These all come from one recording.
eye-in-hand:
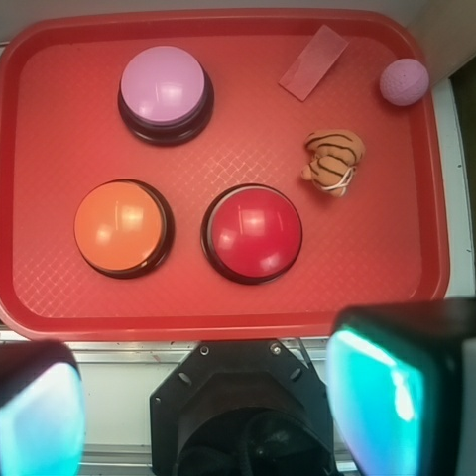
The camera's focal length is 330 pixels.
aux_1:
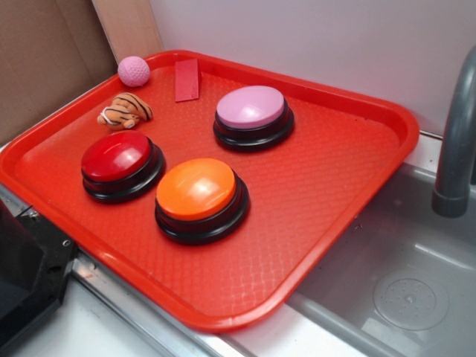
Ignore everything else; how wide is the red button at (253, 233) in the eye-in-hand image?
8.3 cm
